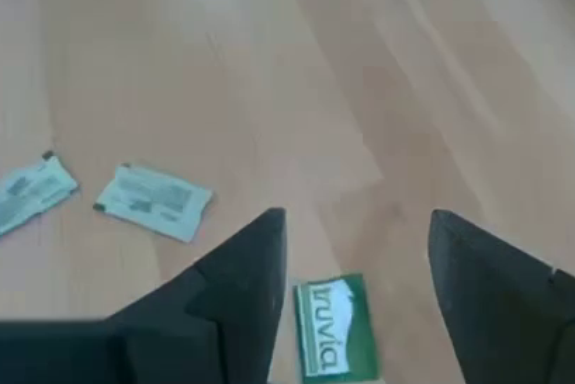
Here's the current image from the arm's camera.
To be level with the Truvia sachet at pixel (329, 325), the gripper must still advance 9.3 cm.
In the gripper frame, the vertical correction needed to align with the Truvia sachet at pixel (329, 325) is 10.7 cm down.
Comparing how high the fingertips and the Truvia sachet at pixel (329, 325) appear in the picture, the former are higher.
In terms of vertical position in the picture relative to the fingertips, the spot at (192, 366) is further down.
